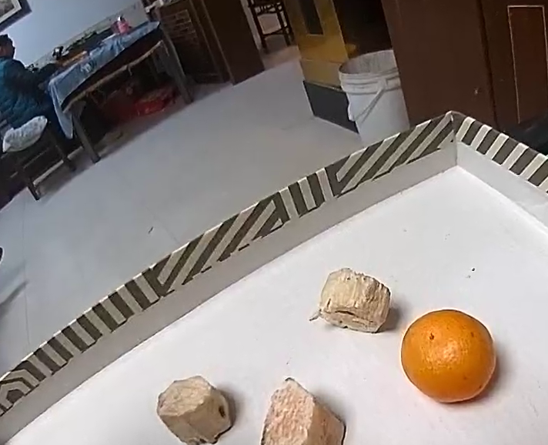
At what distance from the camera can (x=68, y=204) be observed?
3.036m

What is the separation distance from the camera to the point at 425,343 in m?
0.150

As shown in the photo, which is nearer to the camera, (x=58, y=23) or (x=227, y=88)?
(x=227, y=88)

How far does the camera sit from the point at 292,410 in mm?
159

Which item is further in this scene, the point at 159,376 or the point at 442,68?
the point at 442,68

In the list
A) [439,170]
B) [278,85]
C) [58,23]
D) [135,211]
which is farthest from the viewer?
[58,23]

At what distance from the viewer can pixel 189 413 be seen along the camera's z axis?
0.172 m

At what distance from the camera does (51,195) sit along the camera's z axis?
337.3 cm

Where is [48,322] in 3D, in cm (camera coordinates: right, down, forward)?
(-102.6, 36.8, 193.2)

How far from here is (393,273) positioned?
0.217 meters

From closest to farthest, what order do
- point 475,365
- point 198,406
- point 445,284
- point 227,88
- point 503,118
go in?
point 475,365, point 198,406, point 445,284, point 503,118, point 227,88

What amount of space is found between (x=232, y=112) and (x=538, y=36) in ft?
7.090

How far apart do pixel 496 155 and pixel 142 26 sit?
12.526 feet

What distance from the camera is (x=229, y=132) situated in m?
2.747

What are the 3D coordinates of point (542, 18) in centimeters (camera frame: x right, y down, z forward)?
(67.6, -61.7, 108.5)

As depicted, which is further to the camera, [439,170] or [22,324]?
[22,324]

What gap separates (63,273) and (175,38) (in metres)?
2.310

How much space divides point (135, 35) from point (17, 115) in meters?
1.046

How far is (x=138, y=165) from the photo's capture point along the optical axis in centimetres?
297.6

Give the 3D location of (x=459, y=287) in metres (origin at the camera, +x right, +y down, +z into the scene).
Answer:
(0.082, 0.027, 0.197)

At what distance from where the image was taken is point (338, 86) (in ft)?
6.964

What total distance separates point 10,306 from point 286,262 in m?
2.495

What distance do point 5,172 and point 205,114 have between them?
76.10 inches
